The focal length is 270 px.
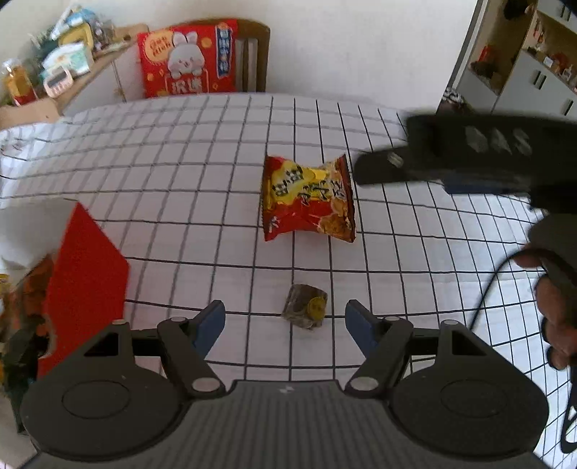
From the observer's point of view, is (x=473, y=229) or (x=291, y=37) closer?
(x=473, y=229)

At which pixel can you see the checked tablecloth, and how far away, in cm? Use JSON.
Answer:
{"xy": [180, 162], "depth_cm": 33.0}

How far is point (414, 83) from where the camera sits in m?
0.94

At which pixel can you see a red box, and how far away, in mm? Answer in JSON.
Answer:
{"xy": [83, 284], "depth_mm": 158}

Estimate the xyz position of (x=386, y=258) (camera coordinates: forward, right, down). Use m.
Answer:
(0.276, 0.107, 0.019)

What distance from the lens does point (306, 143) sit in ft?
1.19

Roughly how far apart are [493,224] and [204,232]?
1.297ft

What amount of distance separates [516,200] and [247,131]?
18.91 inches

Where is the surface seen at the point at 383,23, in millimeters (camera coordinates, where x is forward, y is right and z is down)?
(722, 369, -821)

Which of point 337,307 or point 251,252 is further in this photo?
point 251,252

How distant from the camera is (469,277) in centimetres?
26.8

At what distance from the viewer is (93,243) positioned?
0.18m

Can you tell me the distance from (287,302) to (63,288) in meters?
0.18

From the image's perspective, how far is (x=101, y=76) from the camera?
20.32 inches

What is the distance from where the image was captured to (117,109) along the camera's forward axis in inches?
15.92

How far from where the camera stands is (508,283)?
0.27 meters

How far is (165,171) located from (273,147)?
14.8 centimetres

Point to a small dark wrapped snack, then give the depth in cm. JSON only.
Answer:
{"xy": [305, 312], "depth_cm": 21.6}

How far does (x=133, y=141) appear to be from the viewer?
35.3 centimetres

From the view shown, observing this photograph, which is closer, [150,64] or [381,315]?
[381,315]
